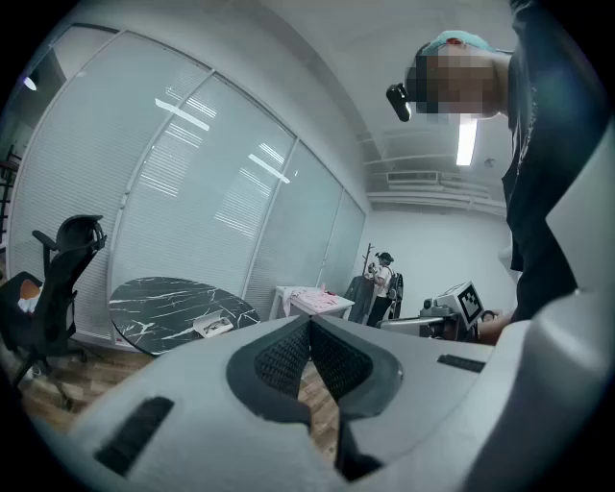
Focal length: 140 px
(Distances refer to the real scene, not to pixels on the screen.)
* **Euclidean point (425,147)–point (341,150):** 1.49 m
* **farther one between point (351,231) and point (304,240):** Point (351,231)
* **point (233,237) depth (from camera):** 1.13 m
